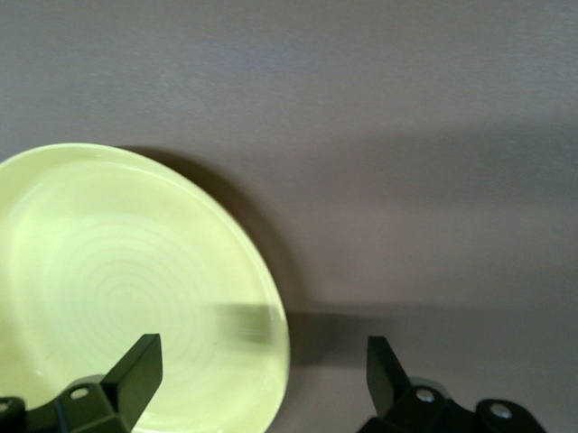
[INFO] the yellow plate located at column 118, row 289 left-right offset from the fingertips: left: 0.080 m
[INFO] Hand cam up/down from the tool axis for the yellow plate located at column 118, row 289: up
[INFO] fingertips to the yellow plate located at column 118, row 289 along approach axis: 0.023 m
